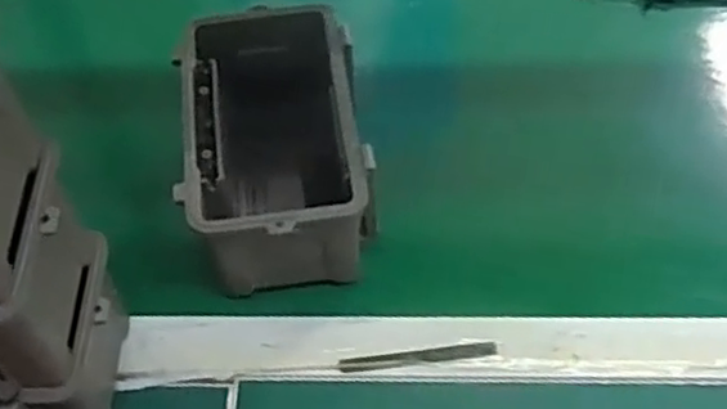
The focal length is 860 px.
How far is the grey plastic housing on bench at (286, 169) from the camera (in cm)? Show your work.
Endpoints: (273, 8), (273, 291)
Real span ≈ 17.8 cm
Apparent span = 291 - 8 = 283 px
Depth = focal length · real span / apparent span = 860 · 17.8 / 283 = 54.1 cm
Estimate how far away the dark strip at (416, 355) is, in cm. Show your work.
Endpoints: (337, 367), (496, 347)
Real span ≈ 9.2 cm
Apparent span = √((496 - 337)² + (367 - 347)²) = 160 px
Depth = focal length · real span / apparent span = 860 · 9.2 / 160 = 49.4 cm
